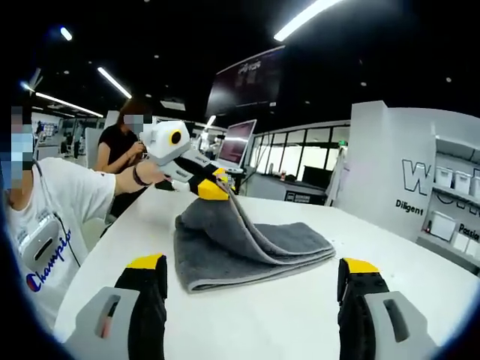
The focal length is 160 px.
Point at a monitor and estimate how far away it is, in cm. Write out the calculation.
Pixel: (236, 142)
Opposite edges: (228, 161), (243, 121)
Apparent size = sqrt((243 - 228)^2 + (161 - 121)^2) = 43 px
Real size: about 23.0 cm
Depth = focal length * real size / apparent size = 160 * 23.0 / 43 = 85.6 cm
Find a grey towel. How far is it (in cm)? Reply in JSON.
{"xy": [255, 251], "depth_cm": 25.0}
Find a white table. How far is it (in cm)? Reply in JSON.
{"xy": [299, 319], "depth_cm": 14.6}
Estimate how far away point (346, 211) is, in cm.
237.2
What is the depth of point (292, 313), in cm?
15.7
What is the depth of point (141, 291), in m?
0.062
